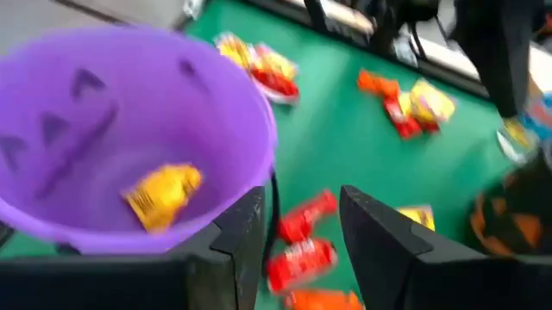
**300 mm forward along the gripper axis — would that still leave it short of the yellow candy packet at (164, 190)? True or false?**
false

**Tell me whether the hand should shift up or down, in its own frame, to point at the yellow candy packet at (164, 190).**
down

